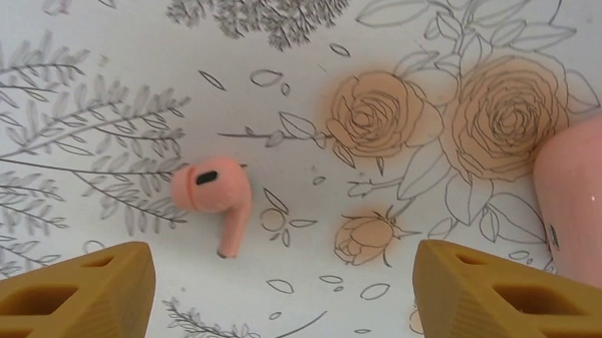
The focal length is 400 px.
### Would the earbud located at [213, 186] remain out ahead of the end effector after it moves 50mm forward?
no

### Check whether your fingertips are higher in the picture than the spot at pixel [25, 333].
Yes.

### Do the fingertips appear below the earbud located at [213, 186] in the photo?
Yes.

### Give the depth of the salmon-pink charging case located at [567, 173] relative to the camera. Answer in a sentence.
The salmon-pink charging case located at [567, 173] appears at a camera distance of 107mm.

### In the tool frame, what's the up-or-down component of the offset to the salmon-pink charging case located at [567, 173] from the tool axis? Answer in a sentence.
Looking through the wrist camera, the vertical separation between the gripper's forward line and the salmon-pink charging case located at [567, 173] is 11mm up.

